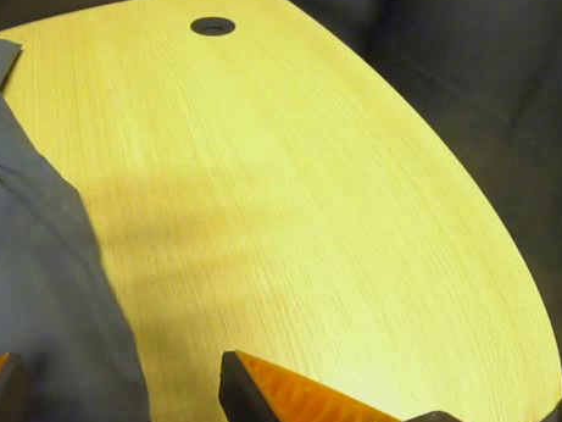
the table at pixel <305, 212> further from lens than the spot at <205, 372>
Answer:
yes
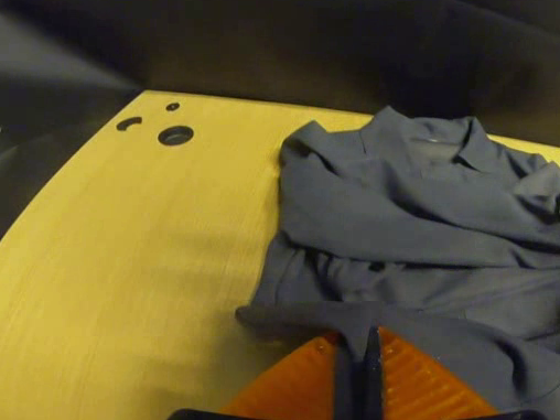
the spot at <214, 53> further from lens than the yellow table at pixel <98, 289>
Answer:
yes
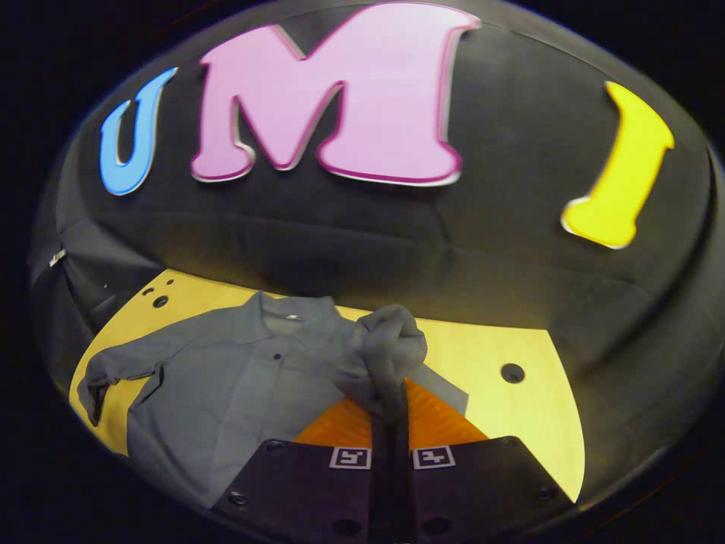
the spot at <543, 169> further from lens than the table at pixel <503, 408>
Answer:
no
